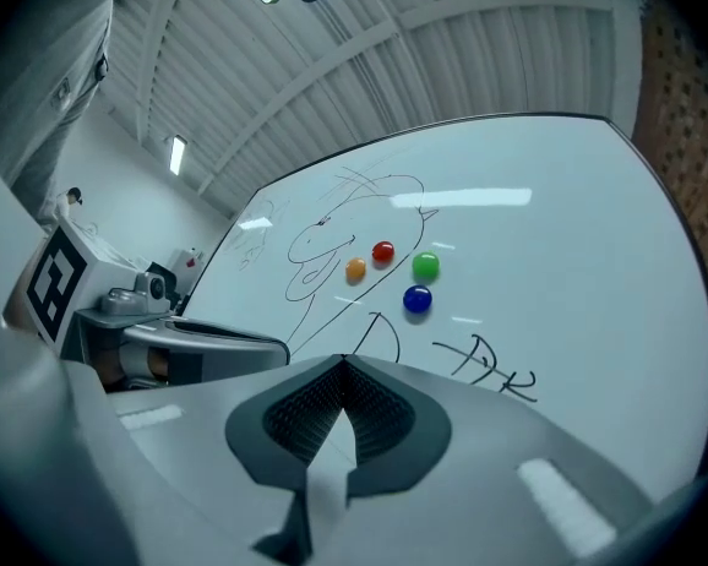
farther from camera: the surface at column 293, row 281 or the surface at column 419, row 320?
The surface at column 293, row 281.

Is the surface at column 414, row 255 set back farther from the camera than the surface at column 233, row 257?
No.

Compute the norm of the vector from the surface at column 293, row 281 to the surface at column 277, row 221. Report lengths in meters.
0.239 m.

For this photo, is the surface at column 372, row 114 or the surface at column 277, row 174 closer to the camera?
The surface at column 372, row 114.

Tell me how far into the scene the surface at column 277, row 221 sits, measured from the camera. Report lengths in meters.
0.445 m.

